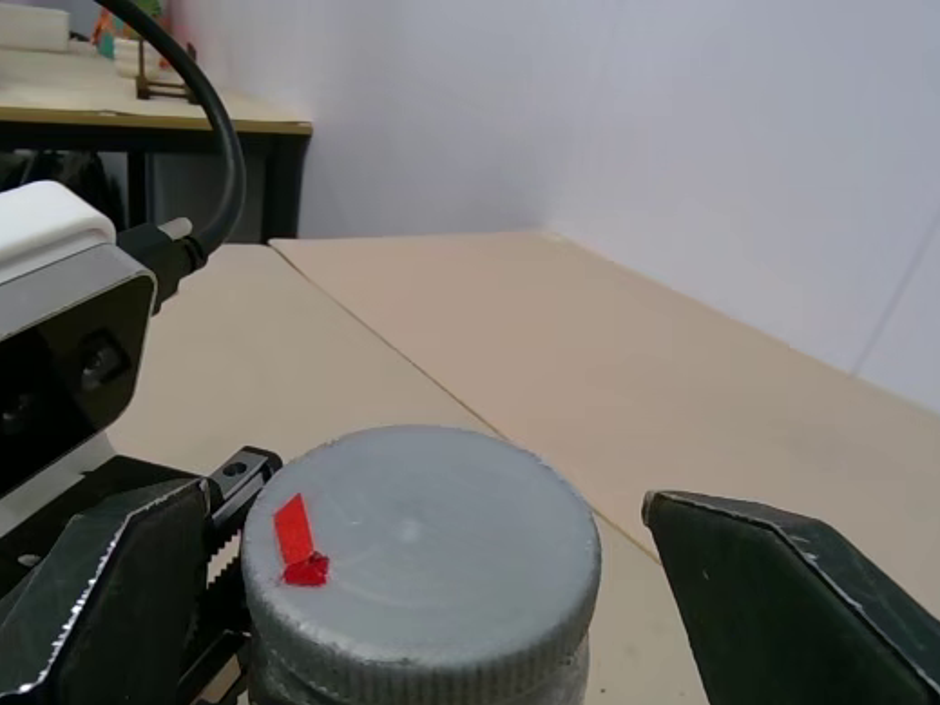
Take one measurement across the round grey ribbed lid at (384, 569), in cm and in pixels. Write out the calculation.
True size ≈ 4.6 cm
Endpoints: (243, 569), (598, 569)
Size in the image = 598 − 243 = 355 px
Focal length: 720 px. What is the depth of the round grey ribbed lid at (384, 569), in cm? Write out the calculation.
Depth = focal length × true size / size in the image = 720 × 4.6 / 355 = 9.3 cm
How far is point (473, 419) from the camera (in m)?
0.469
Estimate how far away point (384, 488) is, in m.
0.103
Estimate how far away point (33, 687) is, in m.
0.058
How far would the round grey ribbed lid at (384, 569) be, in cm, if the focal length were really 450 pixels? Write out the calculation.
Depth = focal length × true size / size in the image = 450 × 4.6 / 355 = 5.8 cm
